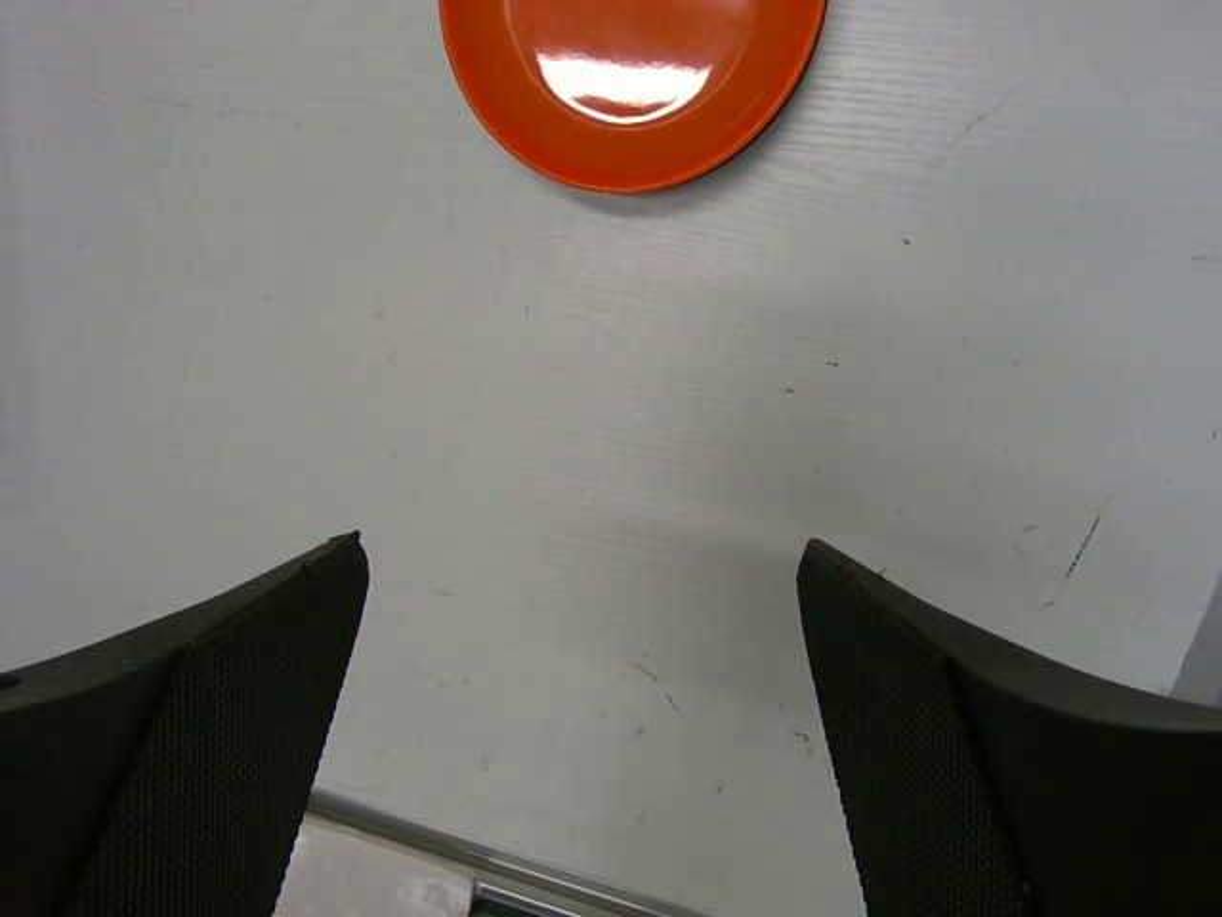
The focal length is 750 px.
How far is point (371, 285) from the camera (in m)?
0.370
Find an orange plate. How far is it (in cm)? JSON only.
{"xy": [631, 79], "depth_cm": 30.6}
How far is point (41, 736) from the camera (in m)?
0.064
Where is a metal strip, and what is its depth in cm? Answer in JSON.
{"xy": [575, 870], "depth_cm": 43.4}
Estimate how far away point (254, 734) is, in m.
0.103
